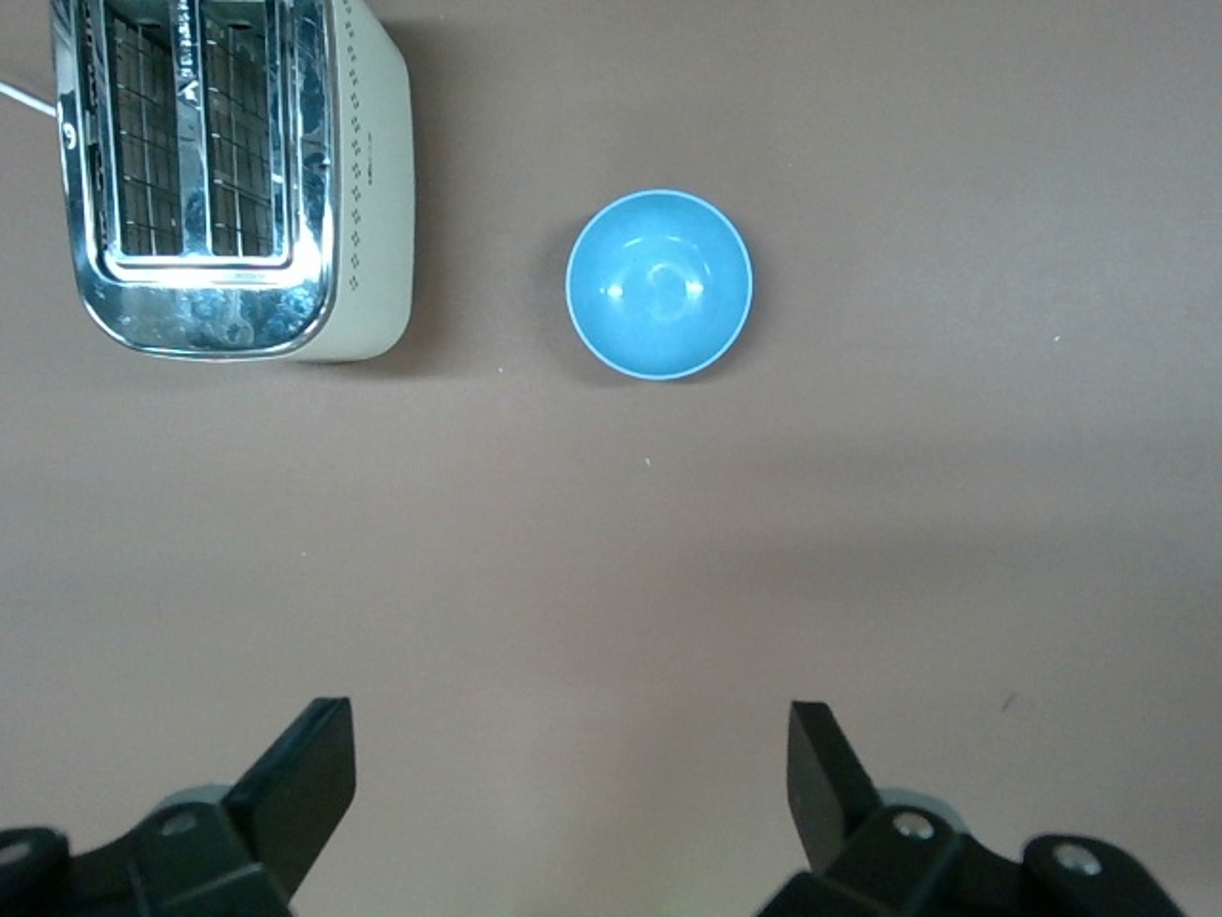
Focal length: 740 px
**How wide must the gripper open to fit around the blue bowl at (659, 266)?
Options: 27.8cm | 13.7cm**
13.7cm

